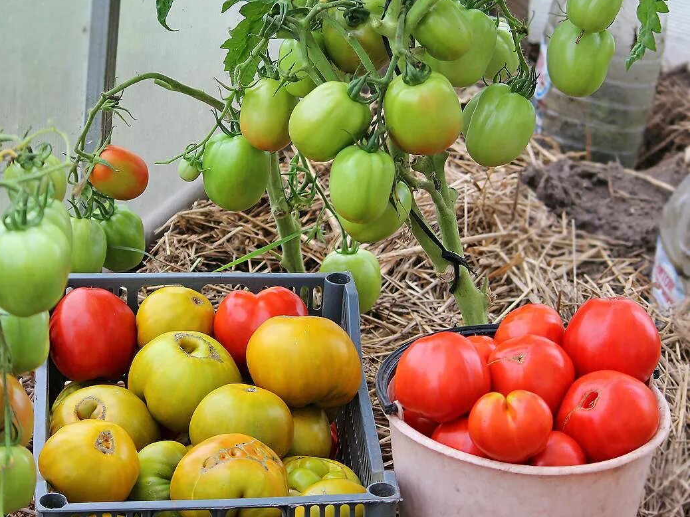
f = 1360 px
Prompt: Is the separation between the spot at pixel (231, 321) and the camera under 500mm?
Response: No

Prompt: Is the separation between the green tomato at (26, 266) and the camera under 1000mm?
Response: Yes

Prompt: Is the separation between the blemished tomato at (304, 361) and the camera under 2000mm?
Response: Yes

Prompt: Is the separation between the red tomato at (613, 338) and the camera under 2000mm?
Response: Yes

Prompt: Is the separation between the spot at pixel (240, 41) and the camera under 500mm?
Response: No

